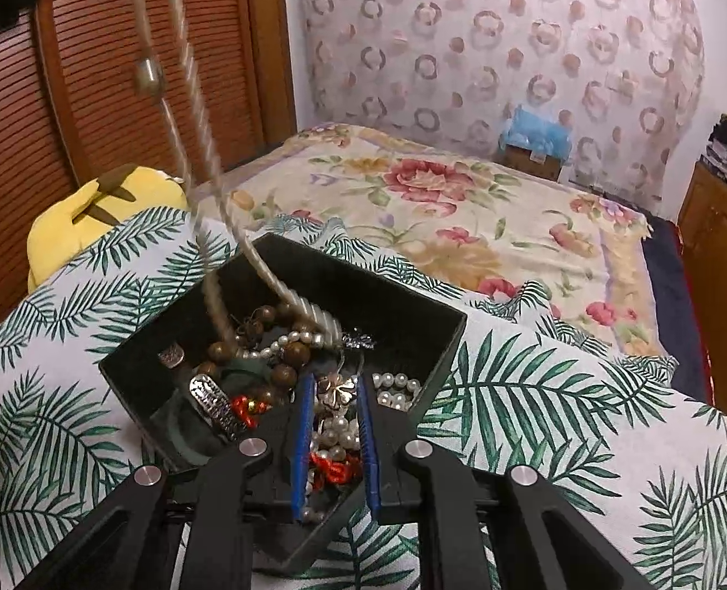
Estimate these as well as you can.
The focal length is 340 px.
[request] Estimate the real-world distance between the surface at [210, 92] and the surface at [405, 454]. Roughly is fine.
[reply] 46 in
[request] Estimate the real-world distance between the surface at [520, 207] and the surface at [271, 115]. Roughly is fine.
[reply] 40 in
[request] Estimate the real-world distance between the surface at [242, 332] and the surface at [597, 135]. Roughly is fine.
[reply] 77 in
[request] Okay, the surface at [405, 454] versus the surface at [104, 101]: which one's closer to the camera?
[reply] the surface at [405, 454]
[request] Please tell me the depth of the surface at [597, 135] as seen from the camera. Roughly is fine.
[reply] 53 in
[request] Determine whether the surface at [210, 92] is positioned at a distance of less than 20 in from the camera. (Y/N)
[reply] N
